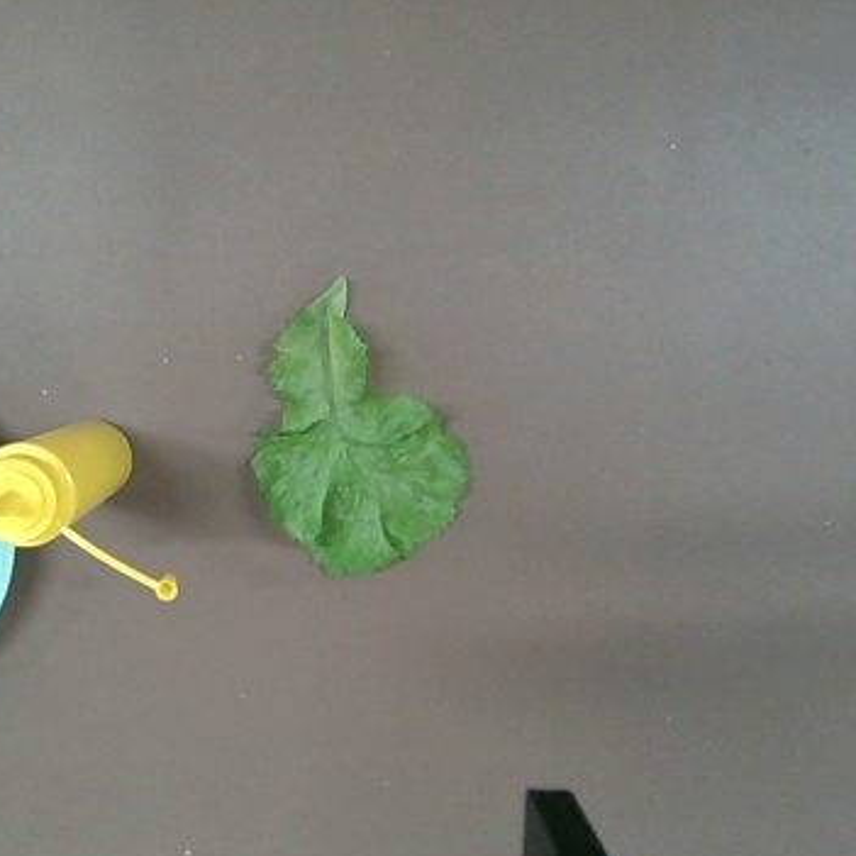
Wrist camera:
Needed: the hand-frame displacement taking the fingertips to the yellow squeeze bottle. Give it in cm.
Answer:
Left by 11 cm, up by 2 cm, forward by 26 cm.
Check the distance from my fingertips to the leaf. Give it in cm.
Answer:
40 cm.
